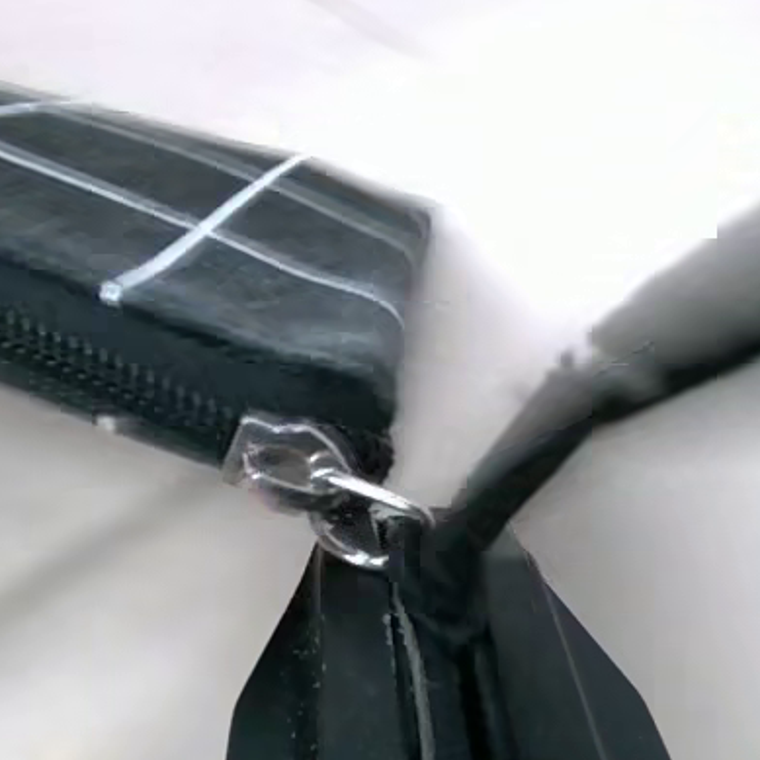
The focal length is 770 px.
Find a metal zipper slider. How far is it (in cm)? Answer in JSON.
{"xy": [288, 462], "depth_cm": 8.3}
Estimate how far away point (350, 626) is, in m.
0.067
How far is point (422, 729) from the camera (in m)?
0.061
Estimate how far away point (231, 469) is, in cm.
8.3
